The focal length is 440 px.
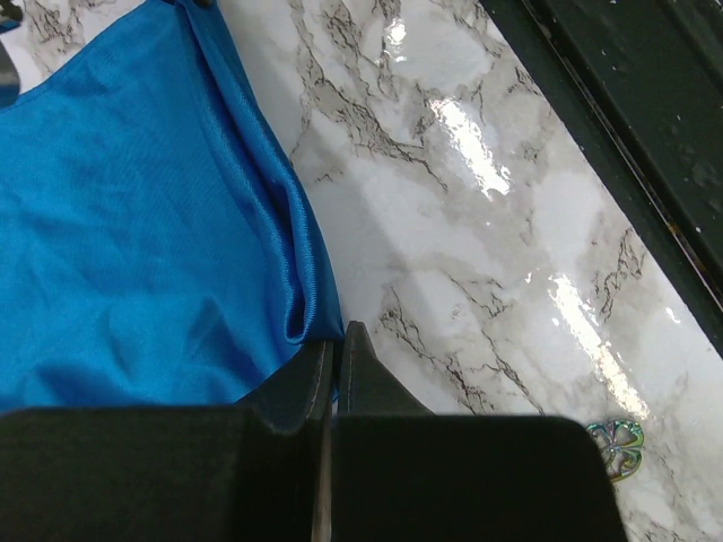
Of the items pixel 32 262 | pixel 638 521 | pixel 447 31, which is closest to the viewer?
pixel 638 521

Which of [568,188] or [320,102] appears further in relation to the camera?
[320,102]

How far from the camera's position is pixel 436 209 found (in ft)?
0.69

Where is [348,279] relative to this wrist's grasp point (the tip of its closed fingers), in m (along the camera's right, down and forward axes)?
(-0.001, -0.017, 0.065)

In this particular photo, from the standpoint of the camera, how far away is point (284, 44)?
0.23m

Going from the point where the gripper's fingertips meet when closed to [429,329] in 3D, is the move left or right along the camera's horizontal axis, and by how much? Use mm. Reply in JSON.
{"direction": "right", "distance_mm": 37}

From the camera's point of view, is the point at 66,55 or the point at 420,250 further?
the point at 66,55

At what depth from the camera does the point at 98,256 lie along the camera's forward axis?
23.4 cm

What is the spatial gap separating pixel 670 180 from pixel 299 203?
163 millimetres

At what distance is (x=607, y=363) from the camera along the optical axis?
0.628 ft

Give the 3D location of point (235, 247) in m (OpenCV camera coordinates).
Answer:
(-0.065, -0.014, 0.223)

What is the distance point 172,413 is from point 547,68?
227 mm

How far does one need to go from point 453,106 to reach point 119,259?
7.39 inches

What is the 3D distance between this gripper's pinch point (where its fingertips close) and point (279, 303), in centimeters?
6.9

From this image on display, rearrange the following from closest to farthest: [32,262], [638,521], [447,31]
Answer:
1. [638,521]
2. [447,31]
3. [32,262]

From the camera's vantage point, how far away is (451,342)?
0.20 m

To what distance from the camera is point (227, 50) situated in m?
0.22

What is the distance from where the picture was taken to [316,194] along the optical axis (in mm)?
219

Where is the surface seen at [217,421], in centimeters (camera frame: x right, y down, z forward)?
(-1.1, 1.1, 3.4)

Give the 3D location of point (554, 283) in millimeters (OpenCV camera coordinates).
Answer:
(85, 3, 198)

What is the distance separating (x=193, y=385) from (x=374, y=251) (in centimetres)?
11.2

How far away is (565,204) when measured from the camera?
199 mm

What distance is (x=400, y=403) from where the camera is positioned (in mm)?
80

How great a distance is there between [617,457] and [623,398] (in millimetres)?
25

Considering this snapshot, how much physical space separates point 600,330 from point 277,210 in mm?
154

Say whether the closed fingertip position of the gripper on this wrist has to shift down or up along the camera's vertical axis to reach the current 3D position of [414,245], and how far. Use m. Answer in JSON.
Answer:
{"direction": "up", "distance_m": 0.033}

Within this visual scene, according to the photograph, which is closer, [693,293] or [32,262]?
[693,293]
